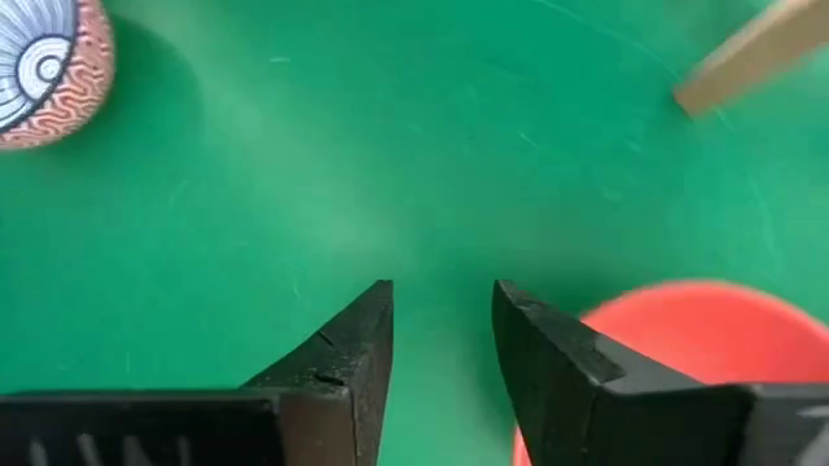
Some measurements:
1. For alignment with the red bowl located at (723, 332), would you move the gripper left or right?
For the red bowl located at (723, 332), it's right.
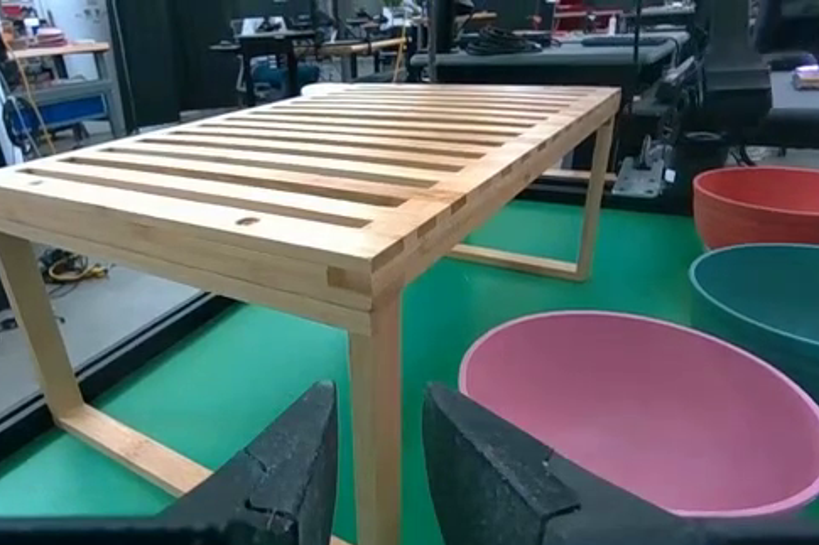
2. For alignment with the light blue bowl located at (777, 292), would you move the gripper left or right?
For the light blue bowl located at (777, 292), it's right.
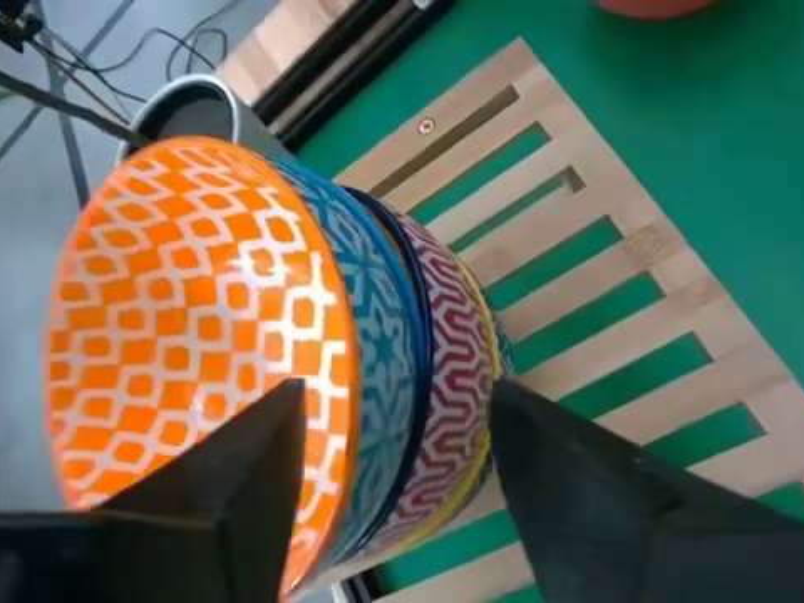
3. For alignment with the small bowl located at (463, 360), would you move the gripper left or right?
For the small bowl located at (463, 360), it's right.
